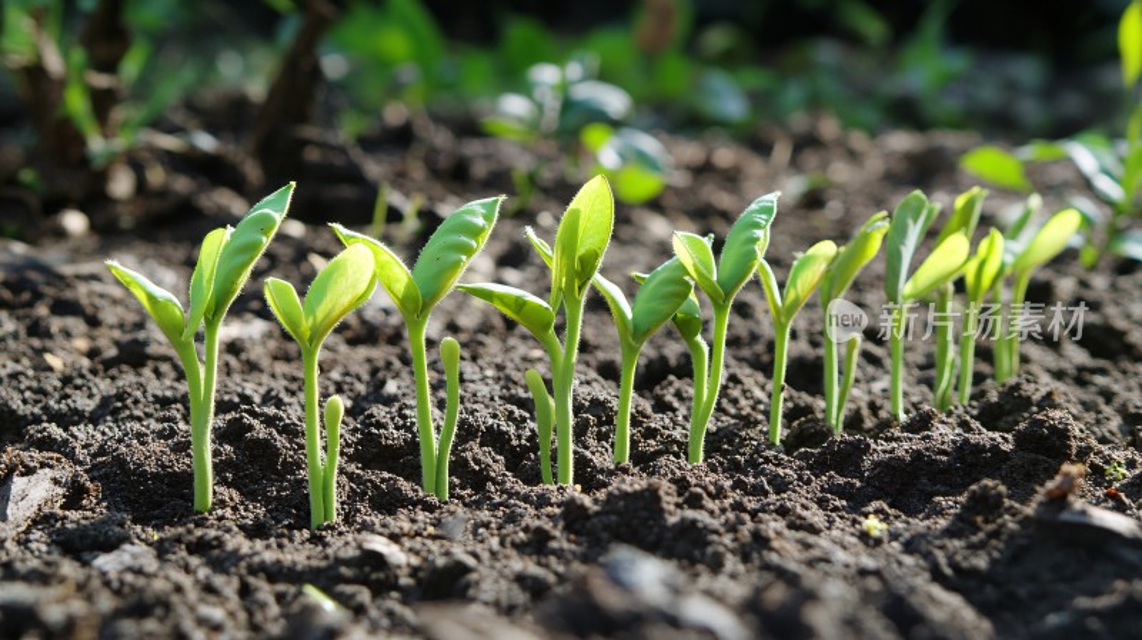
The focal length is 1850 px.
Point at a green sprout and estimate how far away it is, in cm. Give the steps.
Position in the image: (207, 315)
Opposite edges: (196, 509), (279, 189)
Span in the image = √((279 − 196)² + (509 − 189)²) = 331 px
Real span ≈ 8.1 cm
Depth = focal length × real span / span in the image = 1850 × 8.1 / 331 = 45.3 cm
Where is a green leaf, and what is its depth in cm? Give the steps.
Position in the image: (246, 250)
Opposite edges: (206, 319), (290, 183)
Span in the image = √((290 − 206)² + (319 − 183)²) = 160 px
Real span ≈ 3.9 cm
Depth = focal length × real span / span in the image = 1850 × 3.9 / 160 = 45.1 cm
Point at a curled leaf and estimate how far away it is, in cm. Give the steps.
Position in the image: (453, 249)
Opposite edges: (420, 312), (490, 197)
Span in the image = √((490 − 420)² + (312 − 197)²) = 135 px
Real span ≈ 3.3 cm
Depth = focal length × real span / span in the image = 1850 × 3.3 / 135 = 45.2 cm
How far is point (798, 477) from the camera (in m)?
0.493
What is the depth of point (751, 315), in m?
0.655
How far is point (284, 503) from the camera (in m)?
0.489
